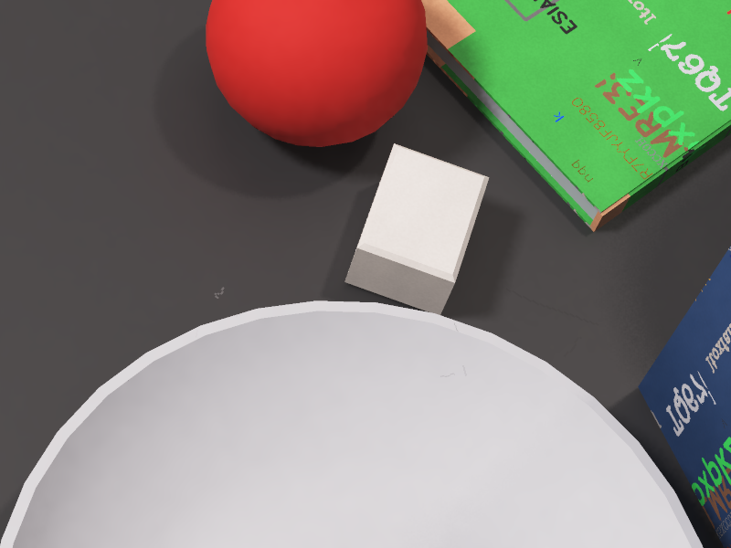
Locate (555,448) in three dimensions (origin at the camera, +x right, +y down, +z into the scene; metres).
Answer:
(0.050, 0.046, 0.607)

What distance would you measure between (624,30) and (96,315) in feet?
0.609

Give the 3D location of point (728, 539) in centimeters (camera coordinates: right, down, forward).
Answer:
(9.8, 7.2, 62.1)

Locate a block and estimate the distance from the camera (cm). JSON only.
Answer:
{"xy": [417, 230], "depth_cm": 63.0}

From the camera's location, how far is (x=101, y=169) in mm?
647

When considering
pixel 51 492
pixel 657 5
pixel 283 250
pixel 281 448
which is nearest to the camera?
pixel 51 492

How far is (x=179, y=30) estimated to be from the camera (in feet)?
2.213

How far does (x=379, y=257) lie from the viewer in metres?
0.626

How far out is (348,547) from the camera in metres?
0.602

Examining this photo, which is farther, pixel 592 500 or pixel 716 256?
pixel 716 256

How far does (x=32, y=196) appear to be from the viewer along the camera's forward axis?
2.097 ft

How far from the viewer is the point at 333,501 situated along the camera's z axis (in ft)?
1.992

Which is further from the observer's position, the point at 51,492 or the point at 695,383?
the point at 695,383

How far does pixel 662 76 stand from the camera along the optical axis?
68.6cm

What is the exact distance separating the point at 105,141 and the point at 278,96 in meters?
0.058

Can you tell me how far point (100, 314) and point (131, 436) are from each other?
5.2cm

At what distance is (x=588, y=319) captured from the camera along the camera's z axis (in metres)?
0.653

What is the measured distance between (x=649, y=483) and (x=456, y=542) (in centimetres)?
5.4
